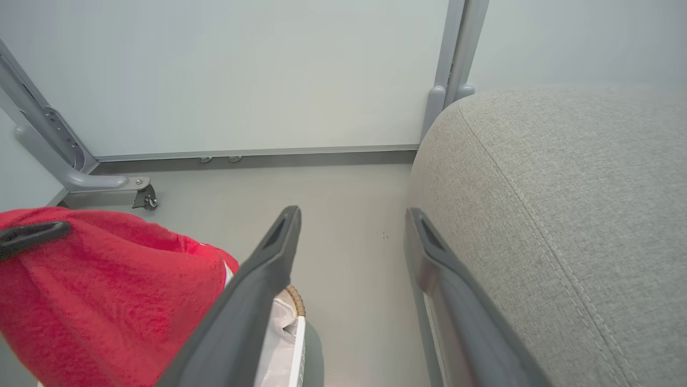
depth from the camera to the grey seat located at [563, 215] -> Somewhere near 20.1 centimetres.
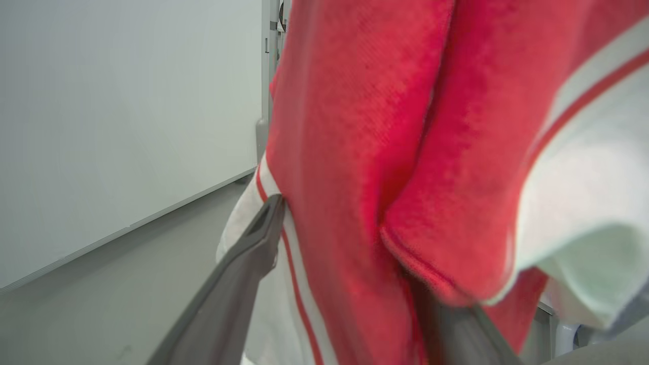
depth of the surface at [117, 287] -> Somewhere near 49.6 centimetres.
